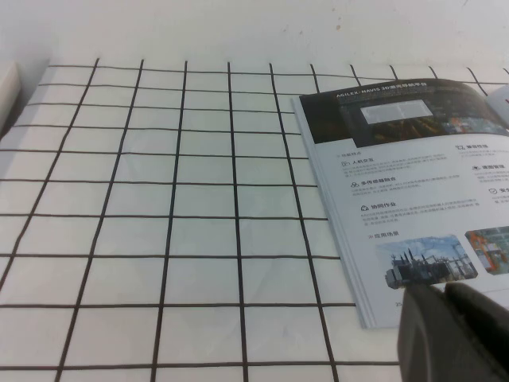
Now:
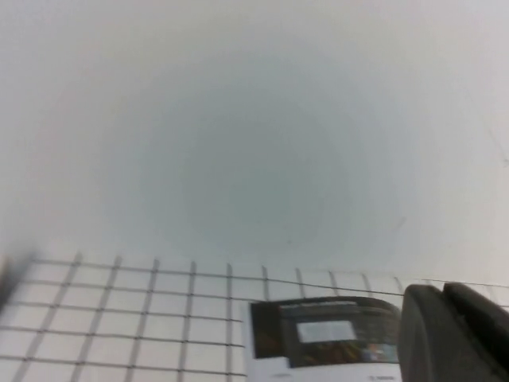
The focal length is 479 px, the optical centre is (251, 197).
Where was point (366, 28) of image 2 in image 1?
out of view
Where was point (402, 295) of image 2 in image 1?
[476, 83]
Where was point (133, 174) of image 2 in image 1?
out of view
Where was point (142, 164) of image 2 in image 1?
out of view
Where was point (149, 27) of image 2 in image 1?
out of view
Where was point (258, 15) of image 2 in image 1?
out of view
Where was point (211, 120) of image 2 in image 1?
out of view
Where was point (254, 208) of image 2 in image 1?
out of view
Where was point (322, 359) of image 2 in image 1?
[394, 136]
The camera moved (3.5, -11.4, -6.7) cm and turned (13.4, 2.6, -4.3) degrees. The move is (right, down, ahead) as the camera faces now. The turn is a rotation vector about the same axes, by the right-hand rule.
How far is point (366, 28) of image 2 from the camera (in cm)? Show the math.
In image 1: out of view, so can't triangulate
Estimated depth ≈ 50.6 cm
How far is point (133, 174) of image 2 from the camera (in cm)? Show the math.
In image 1: out of view, so can't triangulate
Estimated depth ≈ 55.3 cm
